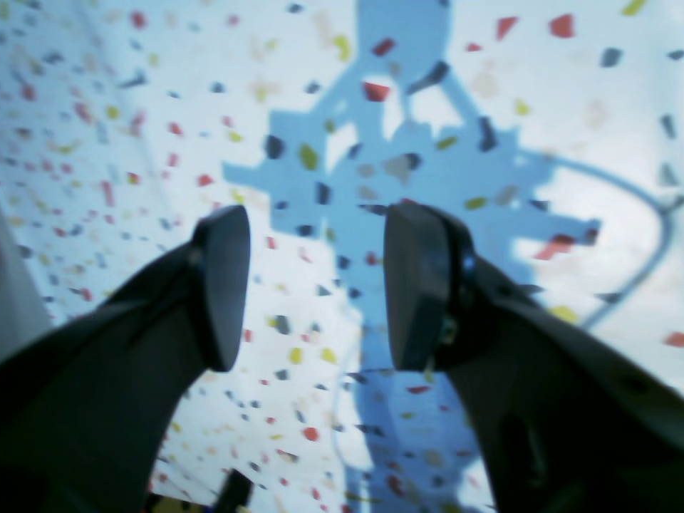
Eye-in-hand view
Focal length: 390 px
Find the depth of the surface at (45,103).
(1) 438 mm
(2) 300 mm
(2)
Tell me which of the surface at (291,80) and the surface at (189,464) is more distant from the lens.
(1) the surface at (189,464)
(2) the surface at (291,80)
(1)
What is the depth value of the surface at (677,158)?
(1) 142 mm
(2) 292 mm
(1)
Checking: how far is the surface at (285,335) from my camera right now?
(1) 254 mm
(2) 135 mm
(1)
